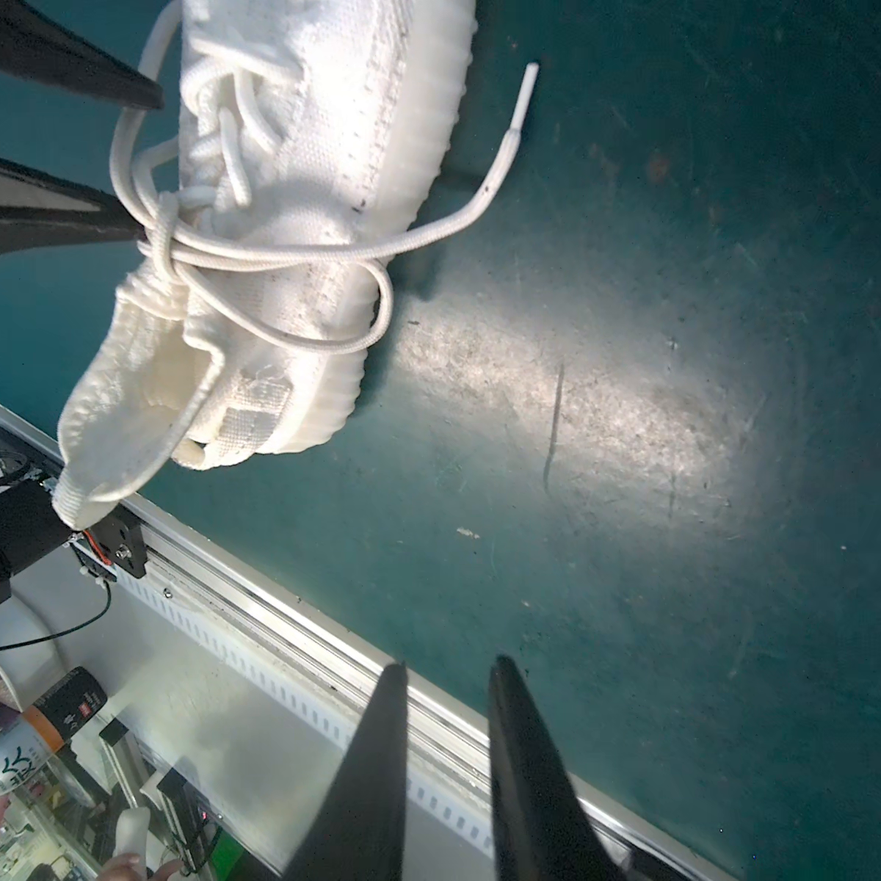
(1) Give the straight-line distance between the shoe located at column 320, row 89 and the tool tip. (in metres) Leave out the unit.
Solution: 0.15
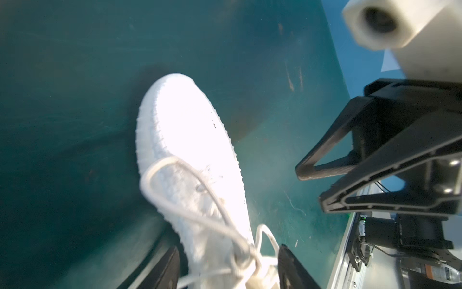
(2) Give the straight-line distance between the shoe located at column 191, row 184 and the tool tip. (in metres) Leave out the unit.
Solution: 0.05
